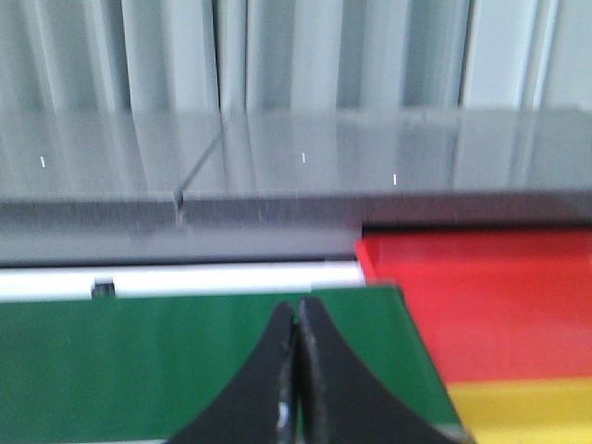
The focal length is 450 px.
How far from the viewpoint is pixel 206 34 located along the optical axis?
1.055 m

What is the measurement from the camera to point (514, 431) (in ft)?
1.088

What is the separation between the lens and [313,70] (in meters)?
1.067

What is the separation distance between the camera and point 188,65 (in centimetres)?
108.1

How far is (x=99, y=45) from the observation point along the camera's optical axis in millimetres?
1061

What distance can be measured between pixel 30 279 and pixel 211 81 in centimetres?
68.0

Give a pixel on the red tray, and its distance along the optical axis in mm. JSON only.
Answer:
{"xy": [490, 296], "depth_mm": 500}

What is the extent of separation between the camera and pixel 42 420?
261 mm

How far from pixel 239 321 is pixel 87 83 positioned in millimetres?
994

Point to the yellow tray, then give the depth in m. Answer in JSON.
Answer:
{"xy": [528, 413], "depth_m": 0.334}

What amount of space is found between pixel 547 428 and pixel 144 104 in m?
1.051

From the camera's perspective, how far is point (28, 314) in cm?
35.7

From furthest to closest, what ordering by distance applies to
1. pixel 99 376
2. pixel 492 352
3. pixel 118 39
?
pixel 118 39
pixel 492 352
pixel 99 376

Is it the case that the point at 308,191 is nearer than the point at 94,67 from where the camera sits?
Yes

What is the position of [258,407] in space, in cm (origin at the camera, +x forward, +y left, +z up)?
(6.9, 0.5, -2.9)

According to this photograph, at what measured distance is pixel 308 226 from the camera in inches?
21.65

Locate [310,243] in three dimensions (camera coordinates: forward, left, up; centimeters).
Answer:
(57.1, -2.1, -4.1)

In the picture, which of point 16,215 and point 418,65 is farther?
point 418,65

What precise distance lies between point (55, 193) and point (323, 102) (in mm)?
689
